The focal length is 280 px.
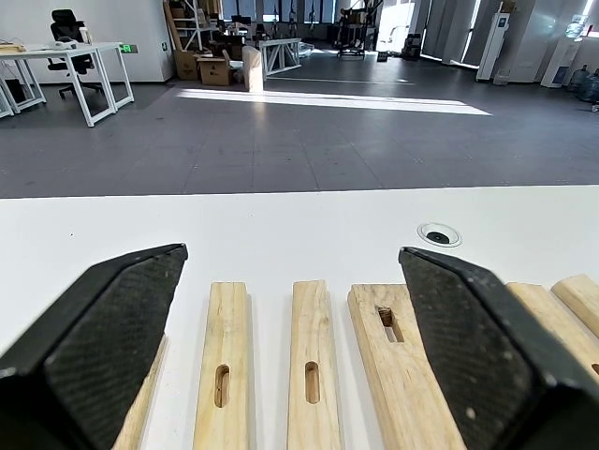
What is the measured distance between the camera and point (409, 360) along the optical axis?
22.4 cm

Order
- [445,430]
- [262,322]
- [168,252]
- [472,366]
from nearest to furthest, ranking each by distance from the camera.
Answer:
[472,366], [168,252], [445,430], [262,322]

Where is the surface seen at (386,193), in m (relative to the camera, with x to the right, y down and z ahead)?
(0.153, -0.080, 0.495)

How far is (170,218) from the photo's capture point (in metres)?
0.417

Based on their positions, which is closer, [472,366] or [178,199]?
[472,366]

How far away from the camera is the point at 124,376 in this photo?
6.4 centimetres

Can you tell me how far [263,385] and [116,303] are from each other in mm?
196

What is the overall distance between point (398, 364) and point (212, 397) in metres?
0.139

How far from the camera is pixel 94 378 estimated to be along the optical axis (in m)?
0.055

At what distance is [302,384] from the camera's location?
20.7 centimetres

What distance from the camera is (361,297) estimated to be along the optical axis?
274mm

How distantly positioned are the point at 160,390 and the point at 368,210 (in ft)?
1.168

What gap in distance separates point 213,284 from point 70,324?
0.241 m

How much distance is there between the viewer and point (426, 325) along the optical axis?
0.082m

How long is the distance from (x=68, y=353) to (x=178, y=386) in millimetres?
208

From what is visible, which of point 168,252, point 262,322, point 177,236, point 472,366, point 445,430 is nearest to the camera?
point 472,366

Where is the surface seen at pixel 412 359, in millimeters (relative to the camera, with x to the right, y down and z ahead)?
(90, 95, 225)

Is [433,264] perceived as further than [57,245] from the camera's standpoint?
No

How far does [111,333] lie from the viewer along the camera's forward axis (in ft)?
0.197

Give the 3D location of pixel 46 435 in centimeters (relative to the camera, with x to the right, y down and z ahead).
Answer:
(-4.3, 3.3, 4.7)

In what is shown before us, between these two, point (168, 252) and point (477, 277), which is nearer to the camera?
point (477, 277)

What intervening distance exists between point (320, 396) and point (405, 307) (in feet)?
0.388

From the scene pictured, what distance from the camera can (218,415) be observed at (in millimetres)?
188
